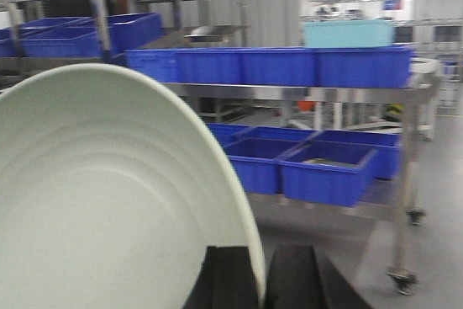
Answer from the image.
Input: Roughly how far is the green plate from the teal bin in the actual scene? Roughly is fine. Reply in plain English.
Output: About 148 centimetres apart.
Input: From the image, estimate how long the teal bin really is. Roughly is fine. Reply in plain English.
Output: It's 33 centimetres long.
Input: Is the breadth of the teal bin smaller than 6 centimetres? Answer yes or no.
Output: No.
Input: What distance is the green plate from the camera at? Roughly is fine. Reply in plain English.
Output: I'd estimate 15 centimetres.
